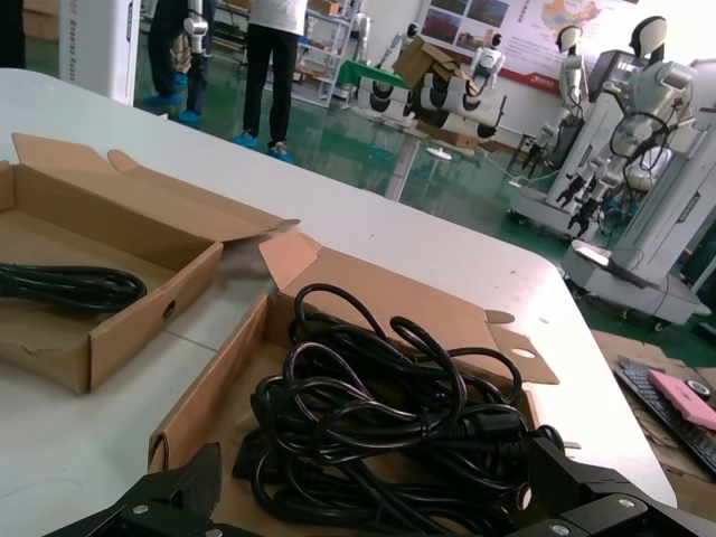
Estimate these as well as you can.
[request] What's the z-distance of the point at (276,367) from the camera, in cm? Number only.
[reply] 38.4
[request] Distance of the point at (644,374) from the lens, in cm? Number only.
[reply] 101.2
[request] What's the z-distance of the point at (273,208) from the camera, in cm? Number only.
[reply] 65.6
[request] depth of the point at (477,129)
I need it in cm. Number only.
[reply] 162.1
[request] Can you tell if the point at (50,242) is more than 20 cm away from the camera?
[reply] yes
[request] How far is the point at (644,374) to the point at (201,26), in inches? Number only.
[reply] 90.0
